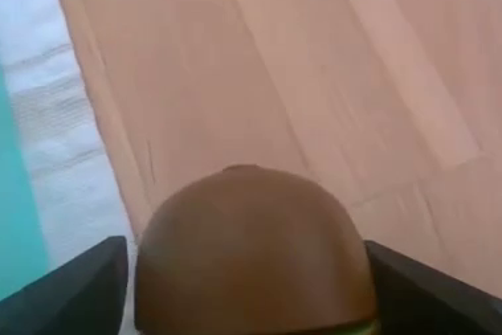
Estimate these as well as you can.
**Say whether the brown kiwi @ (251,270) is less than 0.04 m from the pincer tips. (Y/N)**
Y

